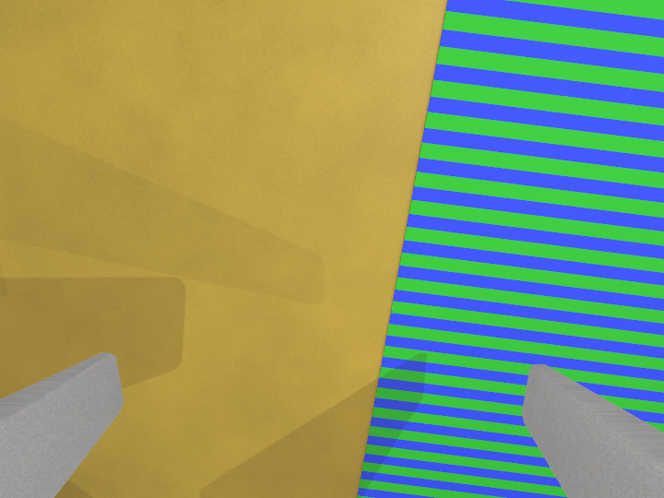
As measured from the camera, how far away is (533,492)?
0.14 m

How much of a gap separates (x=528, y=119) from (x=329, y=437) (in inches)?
5.26

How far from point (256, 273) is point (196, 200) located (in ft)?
0.10

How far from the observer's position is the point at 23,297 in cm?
12.5

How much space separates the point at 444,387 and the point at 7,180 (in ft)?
0.55

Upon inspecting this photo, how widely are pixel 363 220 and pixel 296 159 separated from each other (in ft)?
0.10

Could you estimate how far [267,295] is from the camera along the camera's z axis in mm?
121

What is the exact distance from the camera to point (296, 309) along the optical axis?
122mm

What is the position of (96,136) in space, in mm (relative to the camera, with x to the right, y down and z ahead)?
(-75, -36, 109)

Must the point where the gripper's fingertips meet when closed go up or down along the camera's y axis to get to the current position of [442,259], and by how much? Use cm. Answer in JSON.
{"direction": "up", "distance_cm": 3.2}

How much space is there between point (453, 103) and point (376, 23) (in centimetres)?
3.2

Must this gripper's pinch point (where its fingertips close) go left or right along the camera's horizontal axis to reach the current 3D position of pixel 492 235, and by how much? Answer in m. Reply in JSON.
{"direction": "right", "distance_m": 0.056}

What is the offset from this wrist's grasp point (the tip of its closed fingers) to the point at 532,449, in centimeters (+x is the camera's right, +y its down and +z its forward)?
(8.2, 4.3, 4.3)

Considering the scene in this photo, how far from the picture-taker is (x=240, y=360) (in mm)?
128

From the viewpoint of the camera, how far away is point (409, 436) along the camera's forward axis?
0.13 meters

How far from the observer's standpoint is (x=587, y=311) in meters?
0.12

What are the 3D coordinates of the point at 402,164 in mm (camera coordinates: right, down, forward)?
(22, -27, 107)

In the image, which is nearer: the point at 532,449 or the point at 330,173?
the point at 330,173

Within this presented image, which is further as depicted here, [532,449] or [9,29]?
[532,449]

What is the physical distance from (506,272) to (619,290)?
0.04 m

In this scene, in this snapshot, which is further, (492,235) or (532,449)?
(532,449)

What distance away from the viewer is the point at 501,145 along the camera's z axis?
0.10 meters

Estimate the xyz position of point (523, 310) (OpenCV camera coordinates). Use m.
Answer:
(0.067, 0.021, 0.118)

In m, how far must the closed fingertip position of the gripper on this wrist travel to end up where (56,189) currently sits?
0.11

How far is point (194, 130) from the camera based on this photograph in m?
0.11
